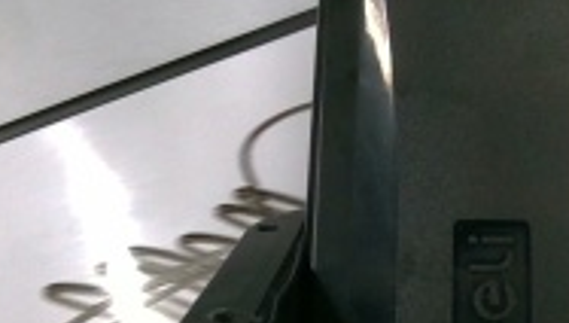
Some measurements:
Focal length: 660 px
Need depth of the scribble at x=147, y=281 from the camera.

12.3 cm.

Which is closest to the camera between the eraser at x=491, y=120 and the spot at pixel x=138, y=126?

The eraser at x=491, y=120.

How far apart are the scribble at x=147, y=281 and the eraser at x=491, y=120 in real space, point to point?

7.1 cm.

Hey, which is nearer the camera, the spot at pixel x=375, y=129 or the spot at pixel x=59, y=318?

The spot at pixel x=375, y=129.

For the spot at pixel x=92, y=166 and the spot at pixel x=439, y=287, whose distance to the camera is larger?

The spot at pixel x=92, y=166.

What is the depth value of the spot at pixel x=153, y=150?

13.0 cm.

